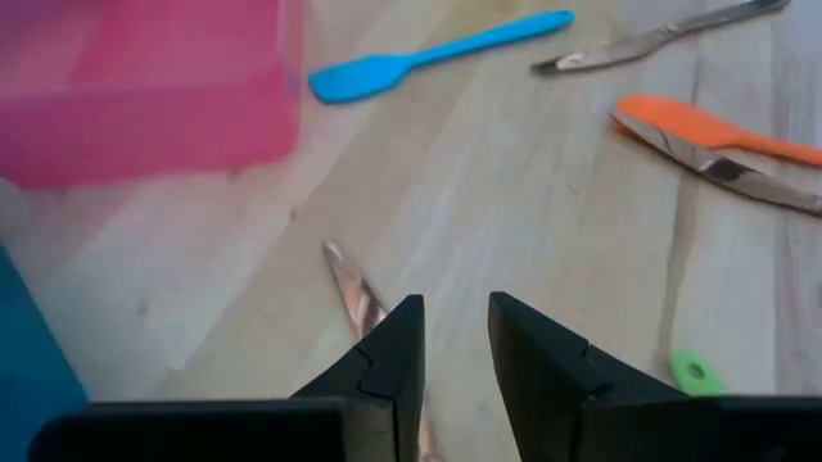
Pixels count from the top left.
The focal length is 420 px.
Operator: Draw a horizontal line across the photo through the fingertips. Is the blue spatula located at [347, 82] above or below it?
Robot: Above
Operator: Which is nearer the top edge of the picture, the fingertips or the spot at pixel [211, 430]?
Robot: The fingertips
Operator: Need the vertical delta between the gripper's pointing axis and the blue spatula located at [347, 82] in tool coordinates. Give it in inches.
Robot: Up by 2.2 in
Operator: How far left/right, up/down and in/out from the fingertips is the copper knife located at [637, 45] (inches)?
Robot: Right by 6.1 in, up by 3.3 in and forward by 9.4 in
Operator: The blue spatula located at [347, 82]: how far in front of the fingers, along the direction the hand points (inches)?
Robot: 7.9 in
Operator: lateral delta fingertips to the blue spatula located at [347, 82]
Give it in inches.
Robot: Left by 2.2 in
